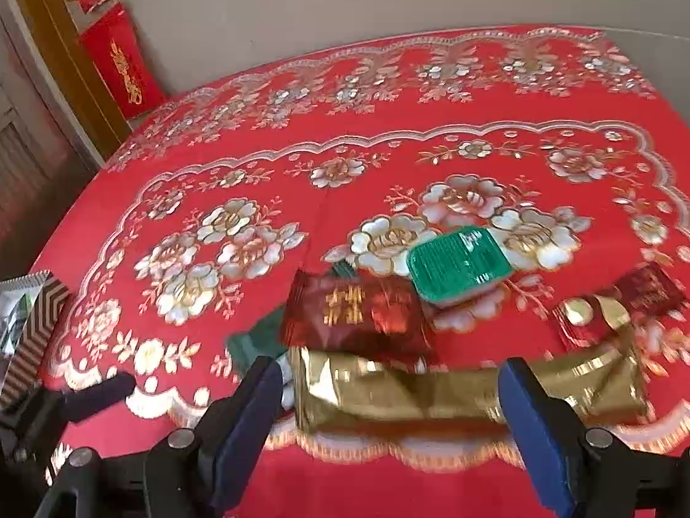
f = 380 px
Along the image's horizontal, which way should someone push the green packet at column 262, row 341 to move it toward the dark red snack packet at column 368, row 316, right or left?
right
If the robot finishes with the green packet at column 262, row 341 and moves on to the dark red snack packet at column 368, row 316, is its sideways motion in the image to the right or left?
right
